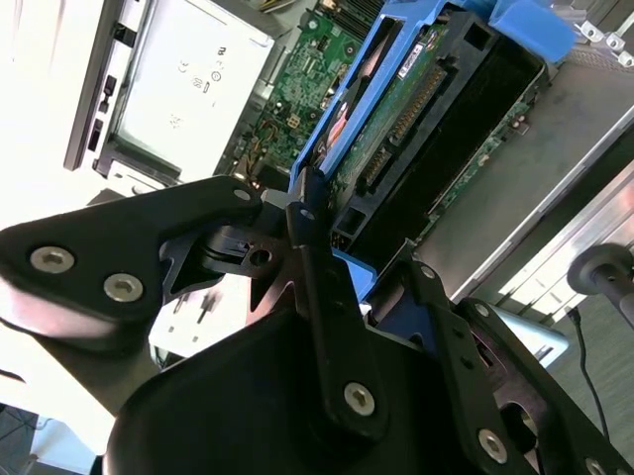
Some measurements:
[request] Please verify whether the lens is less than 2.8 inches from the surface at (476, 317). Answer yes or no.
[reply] No
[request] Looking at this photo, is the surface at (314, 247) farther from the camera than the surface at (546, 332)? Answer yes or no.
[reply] No
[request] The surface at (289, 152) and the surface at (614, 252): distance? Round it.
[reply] Roughly 17 inches
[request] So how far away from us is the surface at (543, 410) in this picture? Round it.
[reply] Roughly 4 inches
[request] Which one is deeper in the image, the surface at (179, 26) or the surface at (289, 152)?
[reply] The surface at (289, 152)
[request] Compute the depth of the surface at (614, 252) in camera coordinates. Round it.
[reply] Roughly 20 inches
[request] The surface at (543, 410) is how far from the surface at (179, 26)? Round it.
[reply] Roughly 11 inches
